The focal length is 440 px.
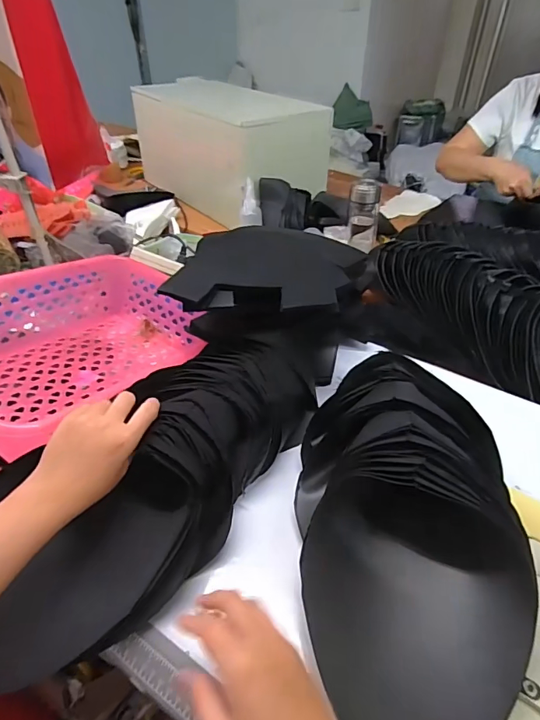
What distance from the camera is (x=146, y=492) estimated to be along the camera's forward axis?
446 millimetres

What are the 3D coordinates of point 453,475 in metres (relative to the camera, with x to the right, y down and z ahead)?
(0.164, 0.103, 0.397)

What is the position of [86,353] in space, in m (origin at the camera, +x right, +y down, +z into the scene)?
(-0.311, -0.011, 0.754)

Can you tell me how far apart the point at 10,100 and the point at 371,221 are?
28.02 inches

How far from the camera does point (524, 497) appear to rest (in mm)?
474

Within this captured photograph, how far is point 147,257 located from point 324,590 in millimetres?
775

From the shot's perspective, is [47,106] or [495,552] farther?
[47,106]

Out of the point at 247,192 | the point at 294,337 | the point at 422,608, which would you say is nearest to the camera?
the point at 422,608

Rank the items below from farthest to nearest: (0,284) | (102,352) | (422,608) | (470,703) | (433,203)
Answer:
(433,203) → (102,352) → (0,284) → (422,608) → (470,703)

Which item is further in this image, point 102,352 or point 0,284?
point 102,352

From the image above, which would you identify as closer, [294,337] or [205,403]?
[205,403]

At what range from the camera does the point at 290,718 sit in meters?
0.248

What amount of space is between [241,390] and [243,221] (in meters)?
0.708

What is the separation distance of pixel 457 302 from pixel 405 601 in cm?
52.6

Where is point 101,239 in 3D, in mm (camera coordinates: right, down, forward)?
(-408, -291, 1076)

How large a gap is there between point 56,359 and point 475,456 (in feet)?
2.051

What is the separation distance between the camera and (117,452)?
409 mm

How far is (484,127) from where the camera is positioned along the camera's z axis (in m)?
1.361

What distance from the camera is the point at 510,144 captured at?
1322mm

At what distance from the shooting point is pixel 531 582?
0.361 m

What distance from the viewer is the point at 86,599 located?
392 millimetres

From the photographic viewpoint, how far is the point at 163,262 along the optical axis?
972 millimetres

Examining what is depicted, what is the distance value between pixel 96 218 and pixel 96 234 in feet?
0.207
